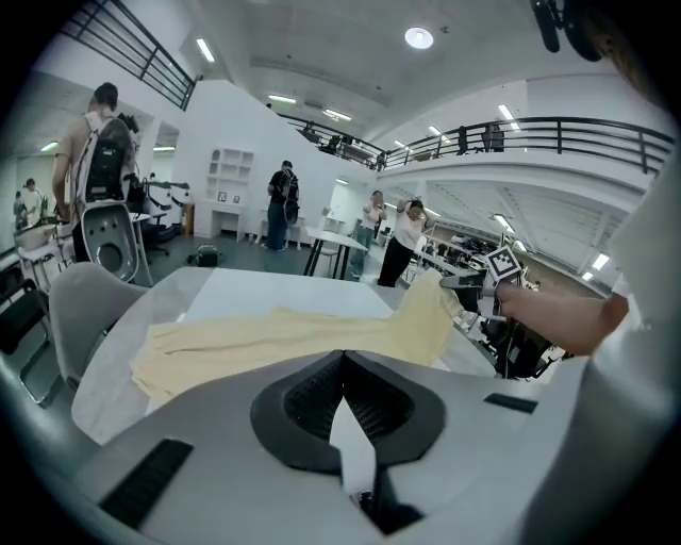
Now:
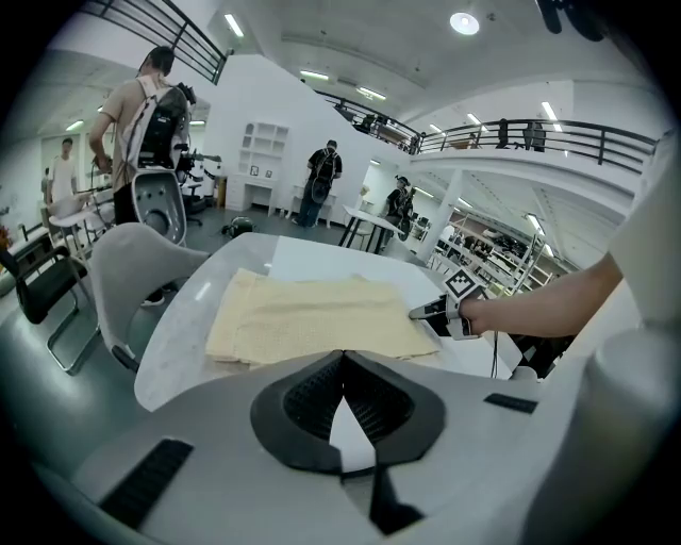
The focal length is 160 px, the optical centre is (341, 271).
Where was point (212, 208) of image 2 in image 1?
[181, 236]
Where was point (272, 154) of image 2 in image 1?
[239, 180]
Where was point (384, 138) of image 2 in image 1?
[350, 158]
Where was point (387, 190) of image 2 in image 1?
[357, 207]
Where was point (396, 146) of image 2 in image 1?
[362, 164]
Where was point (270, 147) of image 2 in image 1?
[237, 172]
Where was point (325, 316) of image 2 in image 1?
[222, 358]
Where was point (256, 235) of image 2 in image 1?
[192, 270]
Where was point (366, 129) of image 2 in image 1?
[332, 150]
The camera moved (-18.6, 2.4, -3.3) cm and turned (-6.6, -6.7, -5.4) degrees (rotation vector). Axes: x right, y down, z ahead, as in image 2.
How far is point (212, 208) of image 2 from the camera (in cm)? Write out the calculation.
In image 1: (181, 236)
Lens distortion: too large to triangulate
Depth ≈ 271.6 cm
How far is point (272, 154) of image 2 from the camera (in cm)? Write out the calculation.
In image 1: (239, 180)
Lens distortion: too large to triangulate
Depth ≈ 286.5 cm
